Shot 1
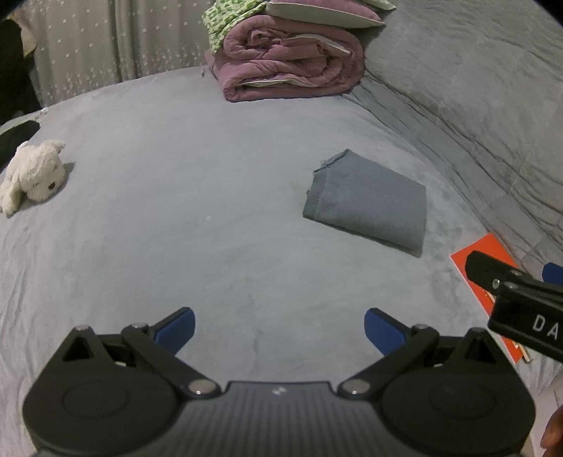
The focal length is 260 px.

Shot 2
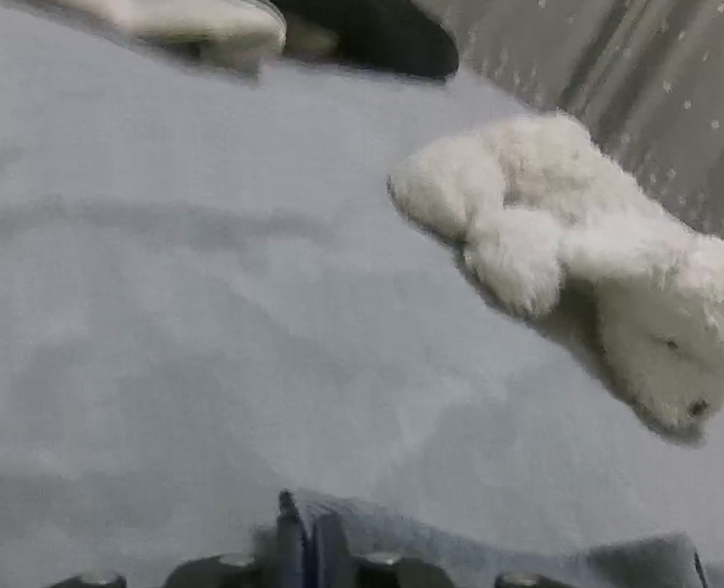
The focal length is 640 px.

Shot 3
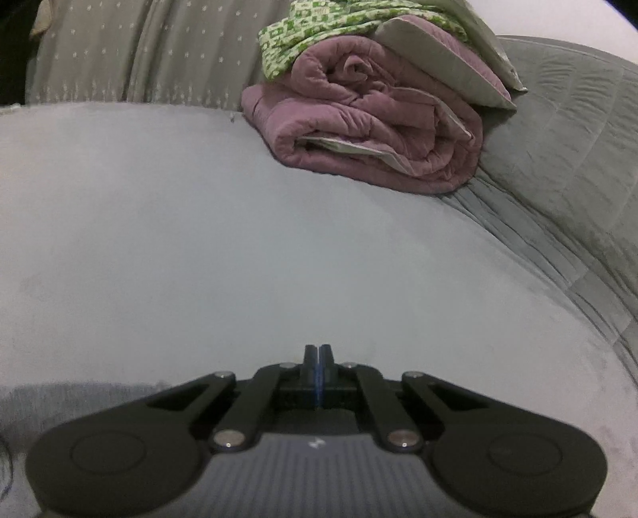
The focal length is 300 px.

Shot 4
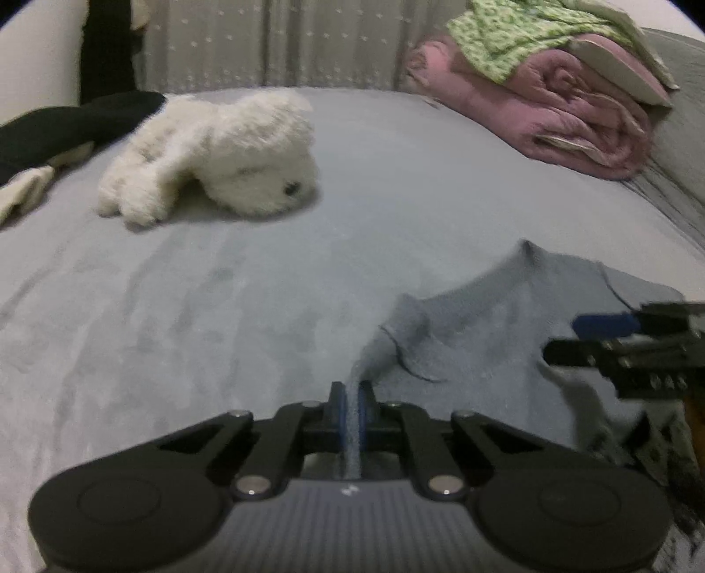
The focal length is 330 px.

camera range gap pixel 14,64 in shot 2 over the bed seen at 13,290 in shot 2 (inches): 5.5
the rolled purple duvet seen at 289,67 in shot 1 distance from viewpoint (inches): 27.8
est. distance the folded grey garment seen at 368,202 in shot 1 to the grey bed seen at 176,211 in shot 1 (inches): 12.2
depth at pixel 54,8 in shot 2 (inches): 17.1
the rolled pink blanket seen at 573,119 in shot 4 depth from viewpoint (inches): 21.3
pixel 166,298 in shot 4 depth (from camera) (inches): 8.0
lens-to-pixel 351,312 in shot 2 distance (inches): 10.7
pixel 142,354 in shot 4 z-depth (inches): 6.7
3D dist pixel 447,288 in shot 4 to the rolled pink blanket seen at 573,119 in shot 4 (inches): 27.2
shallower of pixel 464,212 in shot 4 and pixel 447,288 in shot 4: pixel 447,288 in shot 4
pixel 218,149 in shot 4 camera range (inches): 9.4
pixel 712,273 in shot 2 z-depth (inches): 13.0
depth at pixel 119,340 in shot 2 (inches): 7.5
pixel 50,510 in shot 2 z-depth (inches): 5.2
